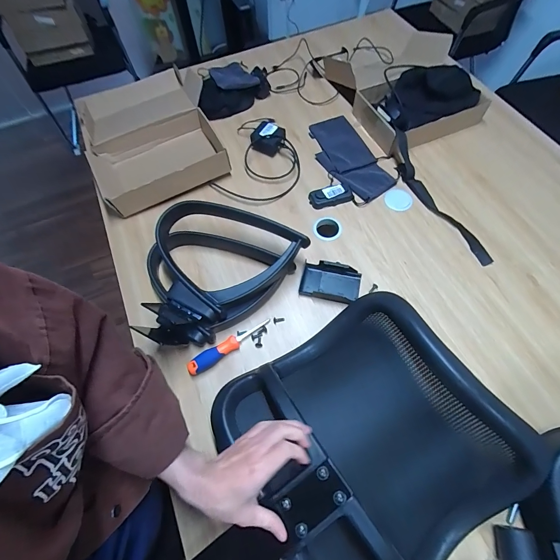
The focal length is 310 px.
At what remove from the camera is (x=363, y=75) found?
102.6 centimetres

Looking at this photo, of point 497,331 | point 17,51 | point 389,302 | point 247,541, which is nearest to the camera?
point 247,541

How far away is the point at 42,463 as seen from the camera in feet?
0.773

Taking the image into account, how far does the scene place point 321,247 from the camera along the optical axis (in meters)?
0.747

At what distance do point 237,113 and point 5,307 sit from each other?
0.915 meters

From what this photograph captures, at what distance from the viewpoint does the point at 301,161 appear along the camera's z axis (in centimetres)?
85.4

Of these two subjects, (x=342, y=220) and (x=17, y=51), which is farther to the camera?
(x=17, y=51)

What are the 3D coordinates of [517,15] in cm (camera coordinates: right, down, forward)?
(125.0, -139.0, 162.1)

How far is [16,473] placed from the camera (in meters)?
0.217

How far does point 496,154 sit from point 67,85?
2.183 metres

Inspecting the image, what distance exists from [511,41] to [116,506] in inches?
99.62

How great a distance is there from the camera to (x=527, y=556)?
448mm

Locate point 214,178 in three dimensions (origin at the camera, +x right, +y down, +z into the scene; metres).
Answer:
(-0.174, -0.273, 0.825)

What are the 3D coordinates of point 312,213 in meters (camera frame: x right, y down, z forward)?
(0.083, -0.168, 0.782)

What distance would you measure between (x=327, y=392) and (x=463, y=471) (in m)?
0.275

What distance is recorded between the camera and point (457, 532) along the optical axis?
18.52 inches

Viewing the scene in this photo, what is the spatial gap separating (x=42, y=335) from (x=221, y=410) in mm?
314

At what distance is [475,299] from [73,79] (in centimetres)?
226.7

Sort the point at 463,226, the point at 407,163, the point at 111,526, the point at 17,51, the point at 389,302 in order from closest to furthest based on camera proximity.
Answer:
1. the point at 111,526
2. the point at 389,302
3. the point at 463,226
4. the point at 407,163
5. the point at 17,51

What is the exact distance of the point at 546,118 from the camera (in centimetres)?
138.1

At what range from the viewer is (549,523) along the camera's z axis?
45.8 cm

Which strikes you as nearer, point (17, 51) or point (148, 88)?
point (148, 88)

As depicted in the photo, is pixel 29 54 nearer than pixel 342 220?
No
